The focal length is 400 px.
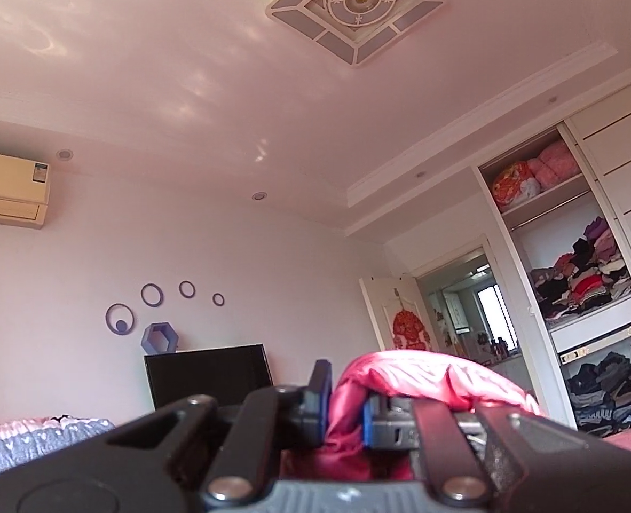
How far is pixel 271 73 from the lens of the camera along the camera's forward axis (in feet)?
5.419

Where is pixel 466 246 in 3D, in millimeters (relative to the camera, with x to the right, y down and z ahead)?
(1251, -93, 3173)

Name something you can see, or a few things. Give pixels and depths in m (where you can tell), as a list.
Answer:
- black TV (208, 373): 1.809 m
- jacket (425, 378)
- open wardrobe (585, 288): 2.202 m

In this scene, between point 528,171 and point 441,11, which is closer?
point 441,11

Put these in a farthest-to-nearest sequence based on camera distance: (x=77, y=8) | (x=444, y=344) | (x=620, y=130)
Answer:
(x=444, y=344) → (x=620, y=130) → (x=77, y=8)

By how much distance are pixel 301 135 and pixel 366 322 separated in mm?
1449

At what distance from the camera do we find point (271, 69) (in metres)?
1.628

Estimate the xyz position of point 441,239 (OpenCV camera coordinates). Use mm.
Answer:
(1076, -154, 3339)

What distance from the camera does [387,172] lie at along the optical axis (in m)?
2.753

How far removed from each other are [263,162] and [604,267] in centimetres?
224.9

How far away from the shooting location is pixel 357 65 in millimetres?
1724

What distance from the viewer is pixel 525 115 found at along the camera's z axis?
2252mm

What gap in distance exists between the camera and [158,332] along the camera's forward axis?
1.702 meters

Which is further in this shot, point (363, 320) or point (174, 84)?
point (363, 320)

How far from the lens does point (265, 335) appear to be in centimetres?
219.8

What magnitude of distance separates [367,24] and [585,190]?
76.93 inches

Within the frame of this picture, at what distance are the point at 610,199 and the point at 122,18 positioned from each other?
2.719 m

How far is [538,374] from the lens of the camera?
2441 millimetres
